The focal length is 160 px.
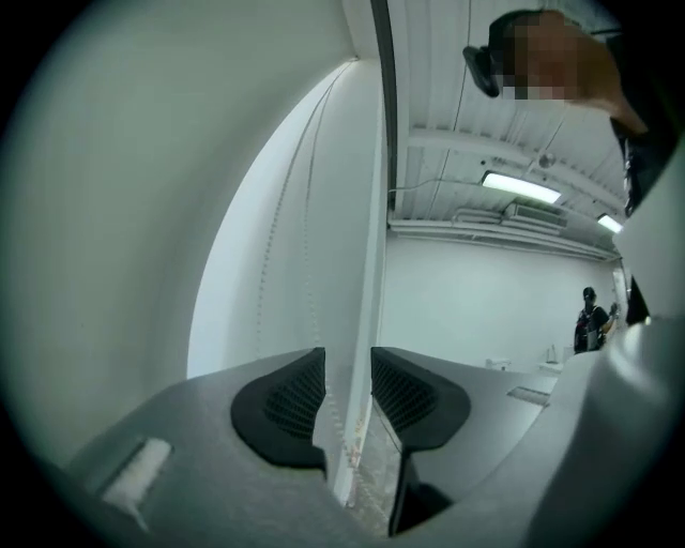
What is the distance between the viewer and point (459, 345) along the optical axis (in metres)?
1.95

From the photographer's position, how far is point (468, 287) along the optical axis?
2114mm

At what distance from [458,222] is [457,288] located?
990 millimetres

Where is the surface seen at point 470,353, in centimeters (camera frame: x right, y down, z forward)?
(188.0, 122.3, 187.4)

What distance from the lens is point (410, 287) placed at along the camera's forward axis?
236.4 centimetres

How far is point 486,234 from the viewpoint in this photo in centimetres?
191.1

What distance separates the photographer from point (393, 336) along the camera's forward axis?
7.339 ft

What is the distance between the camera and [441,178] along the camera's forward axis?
168.4 cm

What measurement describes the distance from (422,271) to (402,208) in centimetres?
104.0

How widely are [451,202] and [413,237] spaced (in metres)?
0.79

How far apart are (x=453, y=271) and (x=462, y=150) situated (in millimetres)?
1702

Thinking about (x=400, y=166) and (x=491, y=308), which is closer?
(x=400, y=166)

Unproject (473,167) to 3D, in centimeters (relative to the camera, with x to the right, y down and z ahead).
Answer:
(151.5, -121.1, 138.0)

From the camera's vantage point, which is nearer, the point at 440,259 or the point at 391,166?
the point at 391,166

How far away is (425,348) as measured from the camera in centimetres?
206.6

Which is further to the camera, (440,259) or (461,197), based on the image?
(440,259)

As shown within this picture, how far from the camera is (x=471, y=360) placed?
1843mm
